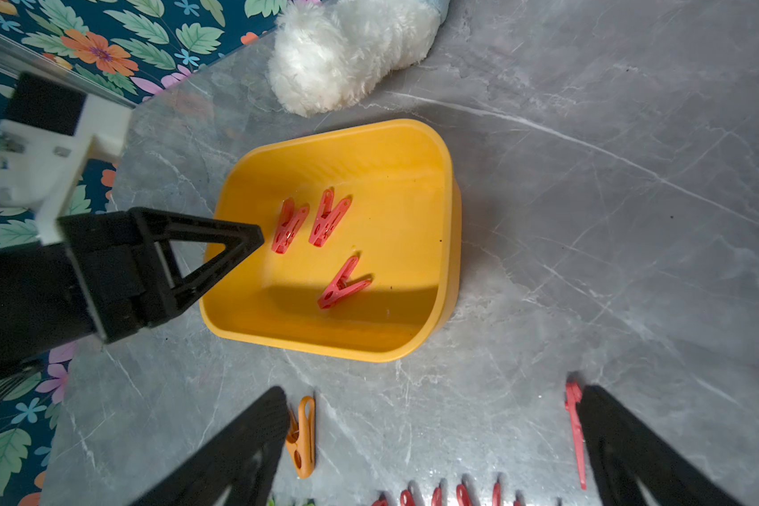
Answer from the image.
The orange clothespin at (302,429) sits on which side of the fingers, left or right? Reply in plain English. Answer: To center on the orange clothespin at (302,429), the arm must translate left.
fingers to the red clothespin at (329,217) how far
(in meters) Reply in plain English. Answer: The distance from the fingertips to the red clothespin at (329,217) is 0.243 meters.
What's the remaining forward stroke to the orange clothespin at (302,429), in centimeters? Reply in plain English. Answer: Along the gripper's pointing direction, the orange clothespin at (302,429) lies ahead of the fingertips by 10.0 centimeters.
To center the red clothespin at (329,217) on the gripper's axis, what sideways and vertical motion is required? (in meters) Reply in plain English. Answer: To center the red clothespin at (329,217) on the tool axis, the gripper moves 0.099 meters left and 0.036 meters down.
